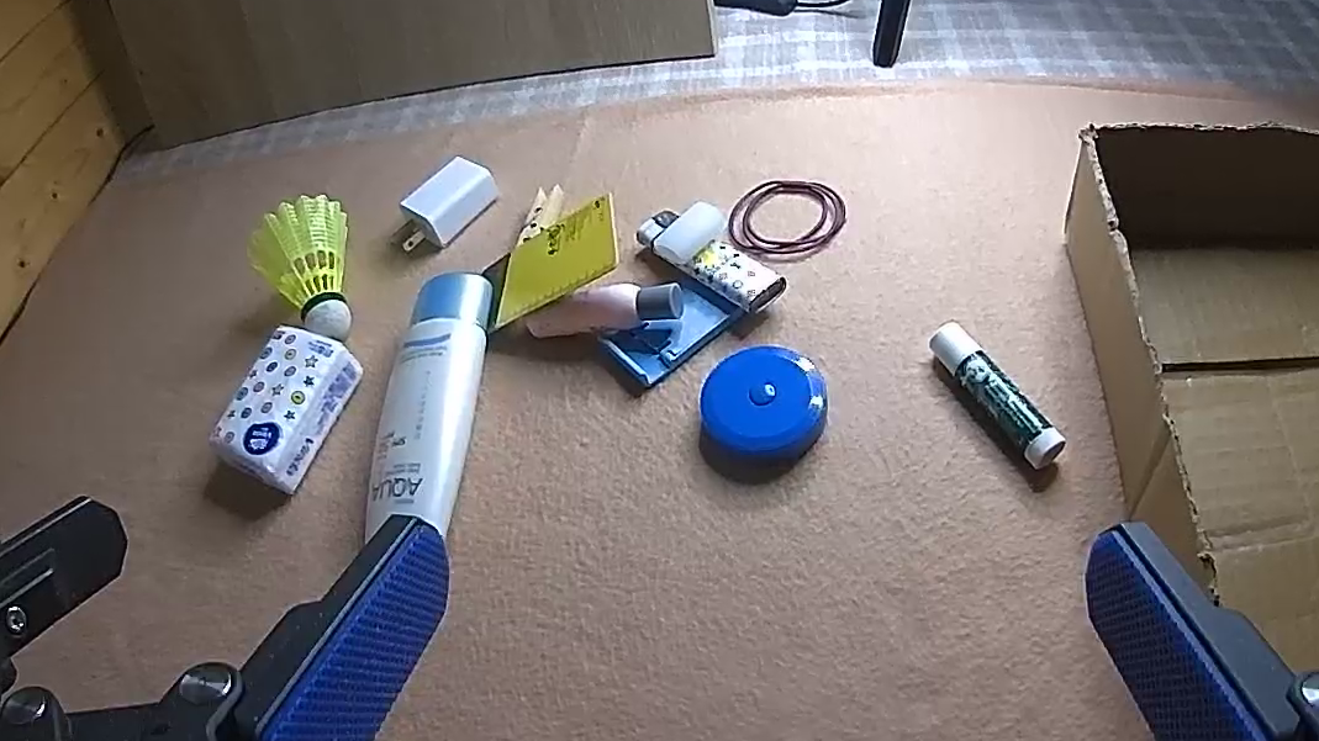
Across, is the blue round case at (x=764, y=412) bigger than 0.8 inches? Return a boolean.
true
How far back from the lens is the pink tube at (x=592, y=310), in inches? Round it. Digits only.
13
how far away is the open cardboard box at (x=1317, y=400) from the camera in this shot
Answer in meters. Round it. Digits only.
0.27
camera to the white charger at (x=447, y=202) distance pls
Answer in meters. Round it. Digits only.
0.39
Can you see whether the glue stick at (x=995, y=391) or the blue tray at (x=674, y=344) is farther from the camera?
blue tray
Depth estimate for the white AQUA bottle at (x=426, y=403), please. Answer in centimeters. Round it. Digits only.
29
